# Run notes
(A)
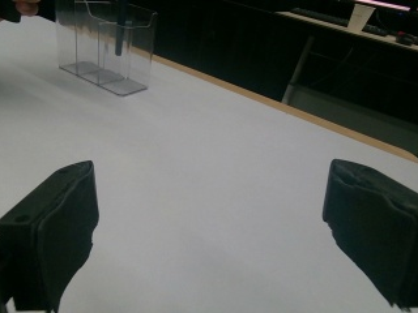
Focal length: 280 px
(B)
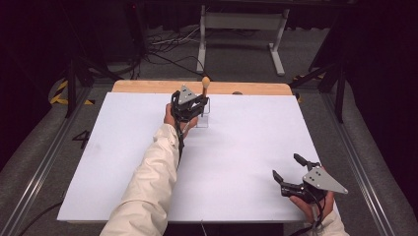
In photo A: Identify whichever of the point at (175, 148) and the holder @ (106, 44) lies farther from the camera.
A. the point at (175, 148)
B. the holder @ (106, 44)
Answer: B. the holder @ (106, 44)
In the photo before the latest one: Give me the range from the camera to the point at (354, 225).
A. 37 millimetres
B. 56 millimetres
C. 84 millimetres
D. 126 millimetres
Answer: C. 84 millimetres
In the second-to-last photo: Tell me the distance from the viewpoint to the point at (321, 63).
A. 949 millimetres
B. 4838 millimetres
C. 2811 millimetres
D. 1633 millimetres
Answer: D. 1633 millimetres
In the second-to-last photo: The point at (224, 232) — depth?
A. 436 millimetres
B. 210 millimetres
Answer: B. 210 millimetres
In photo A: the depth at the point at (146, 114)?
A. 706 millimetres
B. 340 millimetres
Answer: B. 340 millimetres
